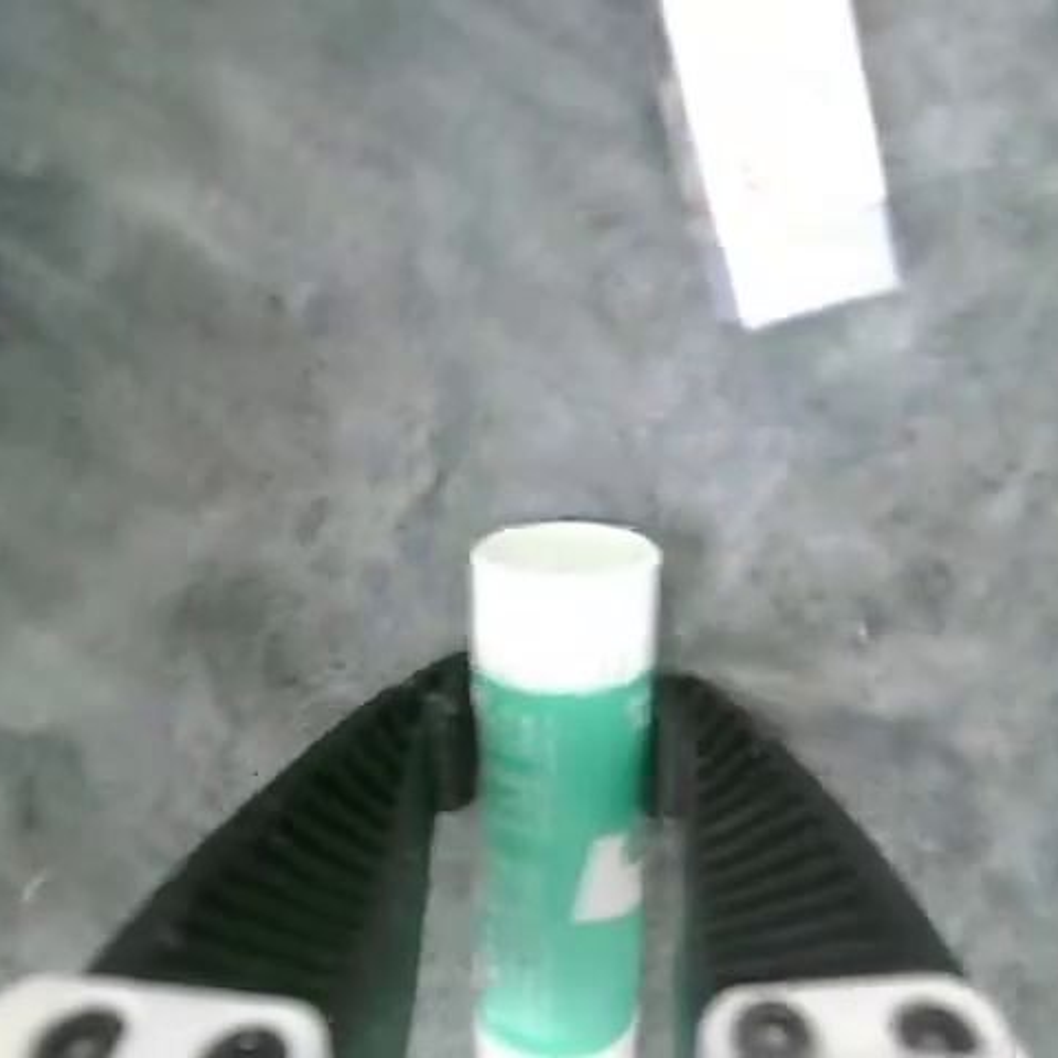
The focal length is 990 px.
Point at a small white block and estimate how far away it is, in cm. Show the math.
Position in the image: (779, 155)
Edges: (690, 168), (876, 133)
Apparent size = √((876 − 690)² + (168 − 133)²) = 189 px
Real size ≈ 2.0 cm
Depth = focal length × real size / apparent size = 990 × 2.0 / 189 = 10.5 cm
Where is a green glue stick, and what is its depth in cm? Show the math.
Position in the image: (565, 583)
Edges: (478, 787), (641, 794)
Apparent size = √((641 − 478)² + (794 − 787)²) = 163 px
Real size ≈ 1.9 cm
Depth = focal length × real size / apparent size = 990 × 1.9 / 163 = 11.5 cm
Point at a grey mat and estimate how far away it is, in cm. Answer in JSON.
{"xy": [137, 331], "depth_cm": 10.8}
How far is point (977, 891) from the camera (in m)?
0.132
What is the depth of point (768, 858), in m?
0.096
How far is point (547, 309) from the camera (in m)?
0.109
